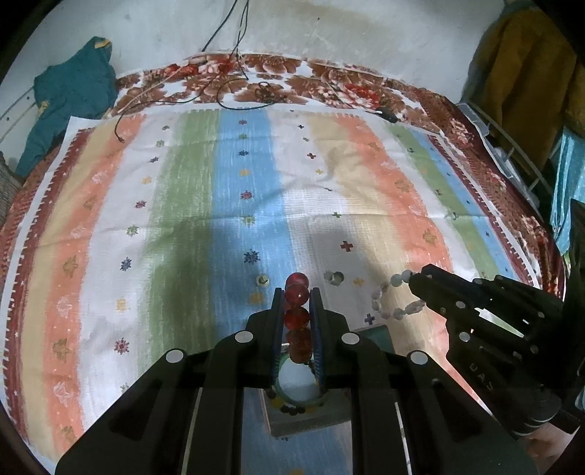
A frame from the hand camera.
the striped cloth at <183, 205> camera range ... 330 mm
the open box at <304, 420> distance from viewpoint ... 198 mm
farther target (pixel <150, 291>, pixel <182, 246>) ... Pixel <182, 246>
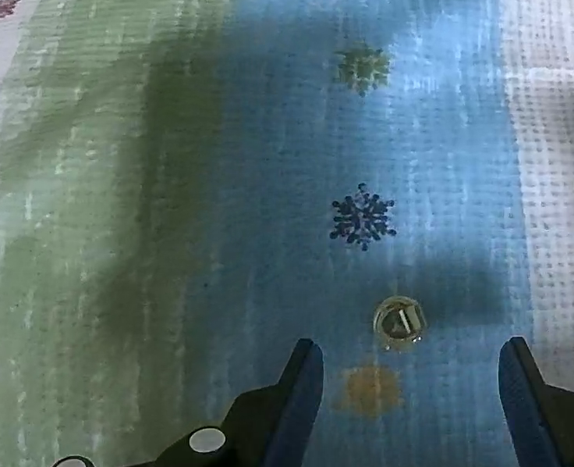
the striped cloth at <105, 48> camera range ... 190 mm
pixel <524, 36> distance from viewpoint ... 176 mm
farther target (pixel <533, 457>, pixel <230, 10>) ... Pixel <230, 10>
